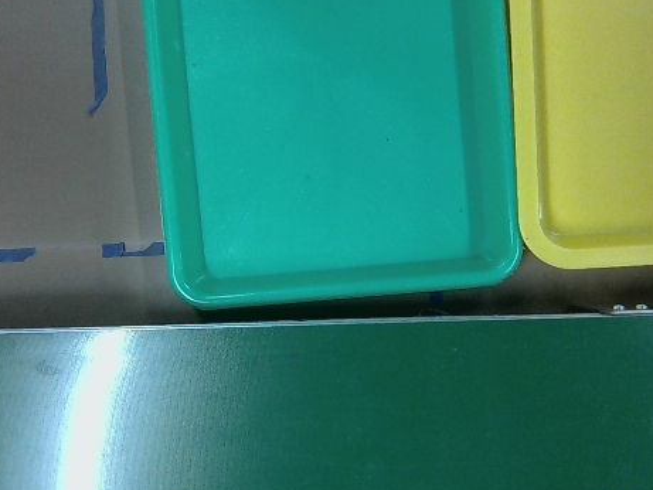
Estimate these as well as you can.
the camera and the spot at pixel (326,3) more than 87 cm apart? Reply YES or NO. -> NO
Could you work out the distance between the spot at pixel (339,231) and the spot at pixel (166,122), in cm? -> It's about 14 cm.
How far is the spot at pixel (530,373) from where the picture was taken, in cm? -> Its depth is about 41 cm.
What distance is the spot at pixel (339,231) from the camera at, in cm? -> About 49 cm from the camera.
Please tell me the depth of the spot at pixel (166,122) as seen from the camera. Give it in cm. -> 47 cm from the camera.
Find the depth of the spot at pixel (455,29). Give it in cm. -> The camera is 48 cm from the spot at pixel (455,29).
